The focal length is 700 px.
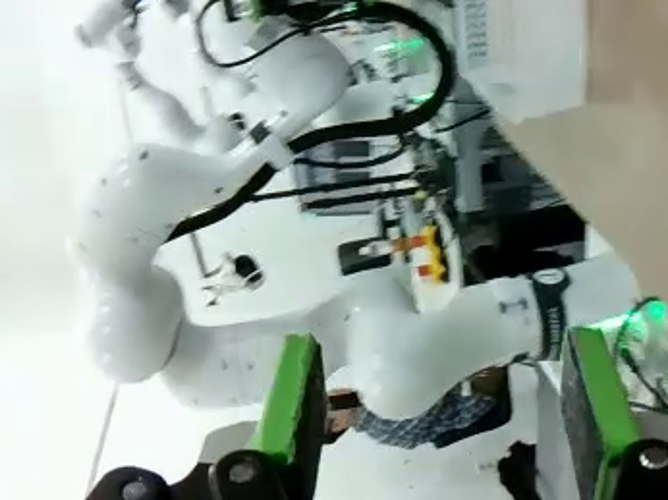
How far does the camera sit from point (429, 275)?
206.7cm

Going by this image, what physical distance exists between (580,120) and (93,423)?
374.2 cm

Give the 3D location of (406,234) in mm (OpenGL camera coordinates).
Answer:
(279, 59, -2688)

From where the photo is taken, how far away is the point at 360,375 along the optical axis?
854 millimetres

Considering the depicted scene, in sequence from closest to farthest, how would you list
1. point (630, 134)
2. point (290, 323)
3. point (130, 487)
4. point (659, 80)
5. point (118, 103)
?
point (130, 487) < point (659, 80) < point (630, 134) < point (290, 323) < point (118, 103)

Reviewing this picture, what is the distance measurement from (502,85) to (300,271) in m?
3.713

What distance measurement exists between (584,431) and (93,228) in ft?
2.427

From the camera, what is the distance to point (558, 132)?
0.722m

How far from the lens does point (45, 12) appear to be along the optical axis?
3.750 m

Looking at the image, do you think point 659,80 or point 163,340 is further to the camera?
point 163,340

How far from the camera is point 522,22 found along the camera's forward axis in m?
0.753

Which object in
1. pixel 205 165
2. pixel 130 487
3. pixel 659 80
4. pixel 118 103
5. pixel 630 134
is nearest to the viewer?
pixel 130 487

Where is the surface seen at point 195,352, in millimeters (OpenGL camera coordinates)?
(-171, -127, -847)

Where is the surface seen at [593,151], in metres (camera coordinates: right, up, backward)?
(0.251, 0.094, -0.640)

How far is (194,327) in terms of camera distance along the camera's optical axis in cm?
86.3

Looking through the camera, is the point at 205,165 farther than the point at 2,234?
No

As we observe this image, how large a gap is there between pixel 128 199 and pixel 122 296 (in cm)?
11.5

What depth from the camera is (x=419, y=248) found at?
211.5 centimetres

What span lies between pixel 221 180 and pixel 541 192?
4.773 feet

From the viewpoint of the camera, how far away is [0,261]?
14.665ft

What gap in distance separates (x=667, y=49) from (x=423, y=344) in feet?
1.516

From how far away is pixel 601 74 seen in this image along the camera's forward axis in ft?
1.936
